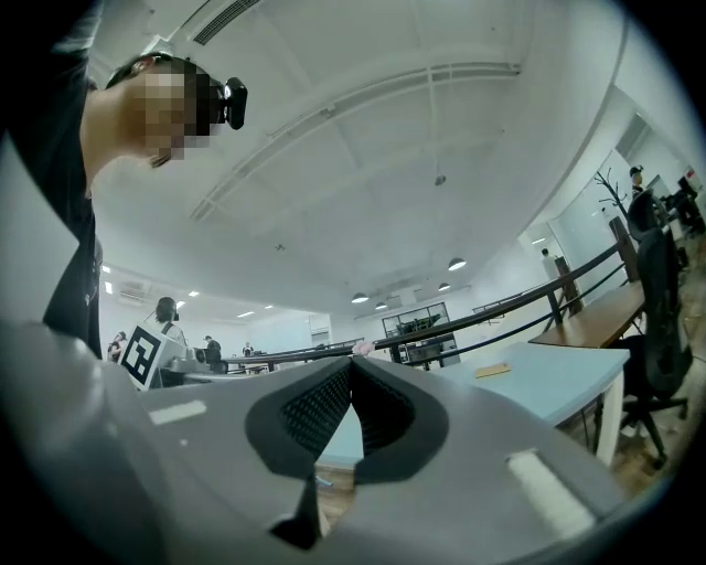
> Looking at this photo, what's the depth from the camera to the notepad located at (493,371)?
60.6 cm
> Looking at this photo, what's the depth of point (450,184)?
321.6 cm
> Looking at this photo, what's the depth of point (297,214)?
335.2 cm
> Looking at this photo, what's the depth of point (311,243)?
425.9 cm
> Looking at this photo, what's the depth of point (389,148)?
240.8 cm
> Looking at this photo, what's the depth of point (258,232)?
351.1 cm
